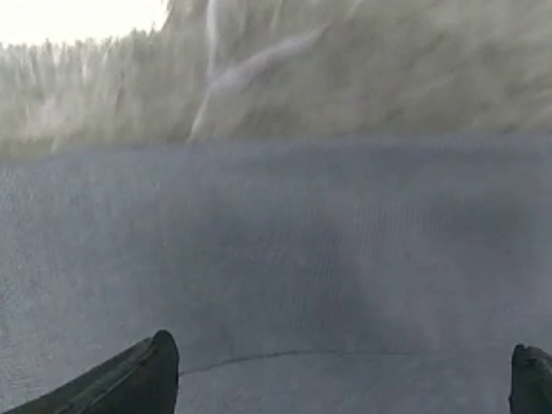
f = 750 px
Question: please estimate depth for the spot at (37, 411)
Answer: 10.6 cm

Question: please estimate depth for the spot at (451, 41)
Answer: 19.1 cm

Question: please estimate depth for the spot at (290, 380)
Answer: 20.0 cm

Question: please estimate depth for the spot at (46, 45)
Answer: 18.1 cm

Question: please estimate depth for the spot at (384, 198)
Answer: 19.4 cm

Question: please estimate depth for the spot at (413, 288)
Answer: 19.9 cm

